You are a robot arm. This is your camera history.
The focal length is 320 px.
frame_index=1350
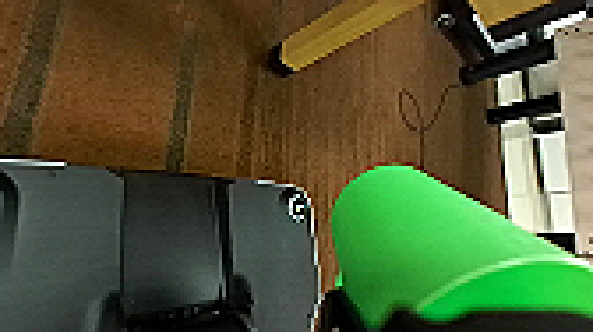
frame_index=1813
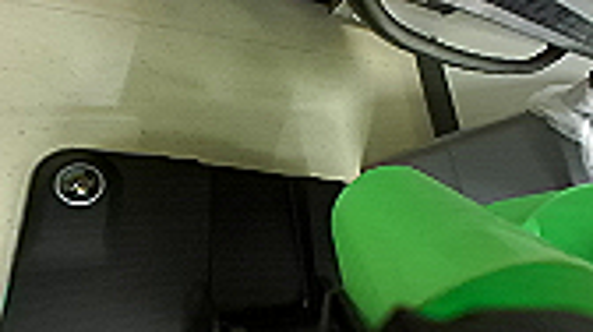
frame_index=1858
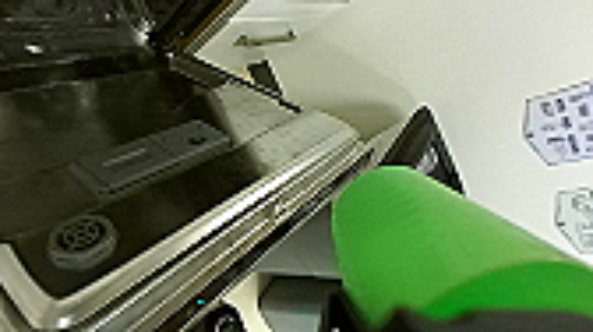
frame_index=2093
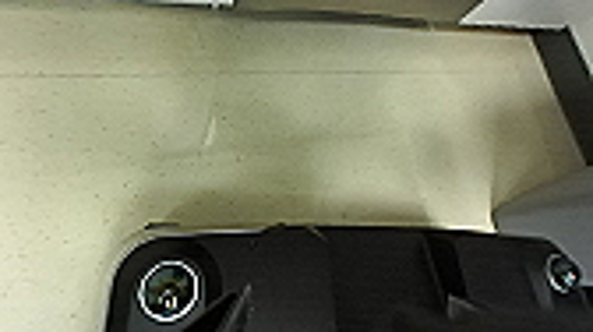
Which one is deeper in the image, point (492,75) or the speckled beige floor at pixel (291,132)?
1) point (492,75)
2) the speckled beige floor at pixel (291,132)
1) point (492,75)
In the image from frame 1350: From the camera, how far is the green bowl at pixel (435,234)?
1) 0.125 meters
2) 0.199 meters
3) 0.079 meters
1) 0.125 meters
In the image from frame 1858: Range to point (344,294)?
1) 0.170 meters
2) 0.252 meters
1) 0.170 meters
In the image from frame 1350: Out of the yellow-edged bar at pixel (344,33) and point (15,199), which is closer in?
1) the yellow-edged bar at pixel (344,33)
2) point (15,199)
2) point (15,199)
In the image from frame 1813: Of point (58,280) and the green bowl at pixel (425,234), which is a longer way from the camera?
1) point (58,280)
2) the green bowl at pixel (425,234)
1) point (58,280)
